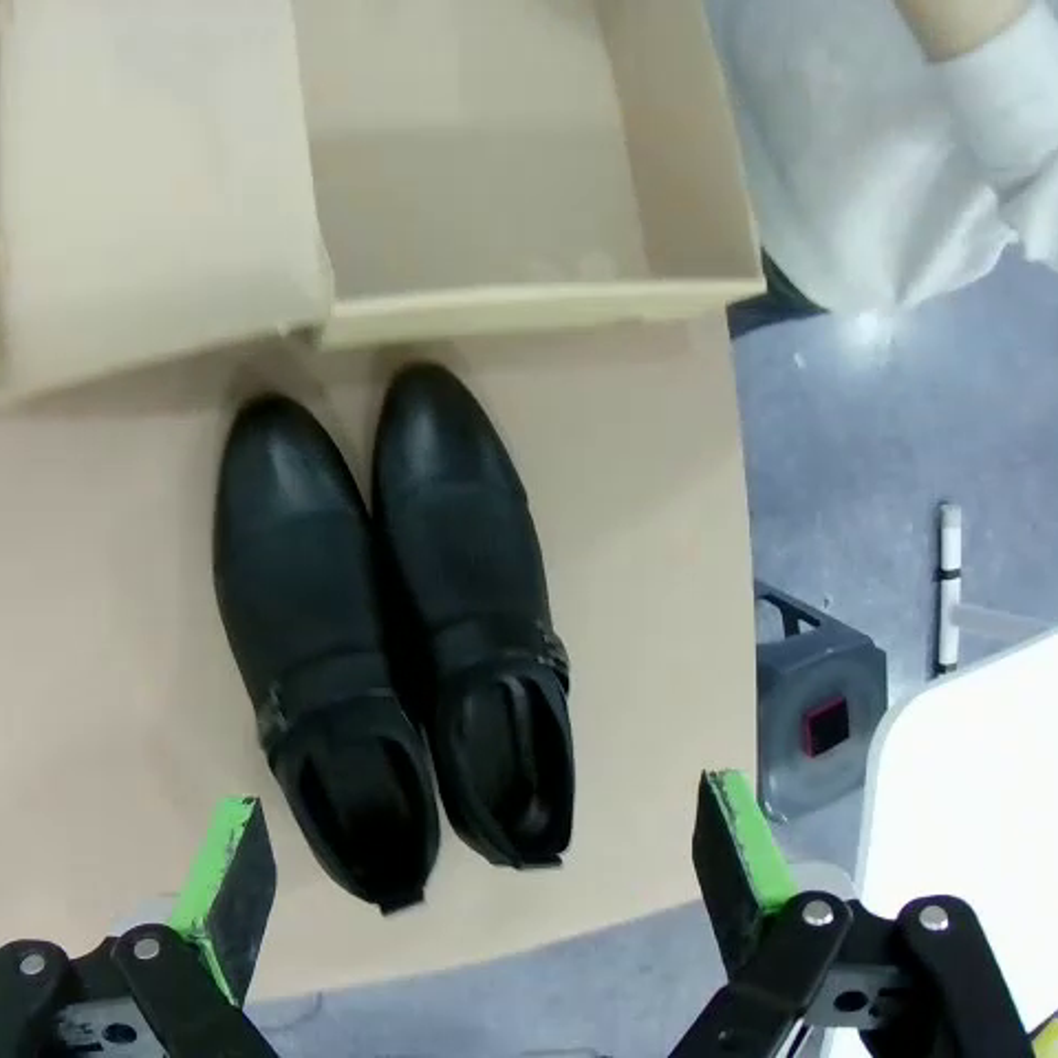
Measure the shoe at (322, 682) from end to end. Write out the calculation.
Real span ≈ 25.8 cm
Opposite edges: (256, 405), (375, 904)
Span in the image = √((375 − 256)² + (904 − 405)²) = 513 px
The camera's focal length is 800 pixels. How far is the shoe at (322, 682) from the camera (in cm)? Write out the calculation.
Depth = focal length × real span / span in the image = 800 × 25.8 / 513 = 40.2 cm
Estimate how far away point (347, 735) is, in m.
0.35
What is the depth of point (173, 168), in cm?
32.4
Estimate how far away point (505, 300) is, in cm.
32.6
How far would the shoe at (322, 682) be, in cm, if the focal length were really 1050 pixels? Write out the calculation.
Depth = focal length × real span / span in the image = 1050 × 25.8 / 513 = 52.8 cm
